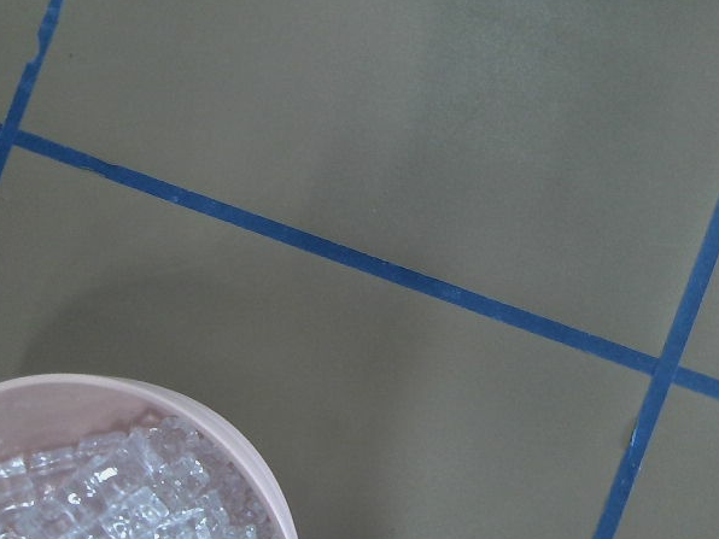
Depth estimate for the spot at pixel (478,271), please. Somewhere near 31.3 centimetres.
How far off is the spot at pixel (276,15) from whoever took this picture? 32.6 centimetres or so.
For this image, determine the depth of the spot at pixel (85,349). That's 32.7 centimetres.
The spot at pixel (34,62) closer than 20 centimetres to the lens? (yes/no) No
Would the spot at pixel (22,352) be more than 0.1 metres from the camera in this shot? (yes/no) Yes
